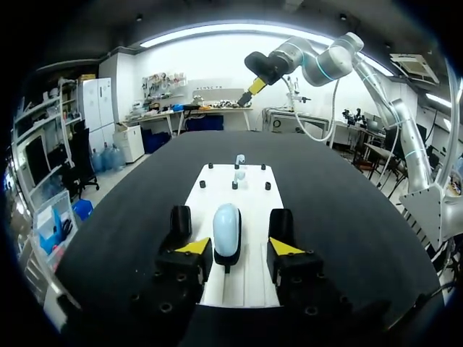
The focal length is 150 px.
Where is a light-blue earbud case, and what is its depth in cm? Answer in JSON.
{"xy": [226, 228], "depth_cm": 13.4}
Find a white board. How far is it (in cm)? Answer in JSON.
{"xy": [249, 271], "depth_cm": 14.4}
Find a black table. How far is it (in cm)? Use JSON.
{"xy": [130, 217], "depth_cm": 20.9}
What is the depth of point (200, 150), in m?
0.485
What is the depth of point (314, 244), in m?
0.178
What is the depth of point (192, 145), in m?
0.529
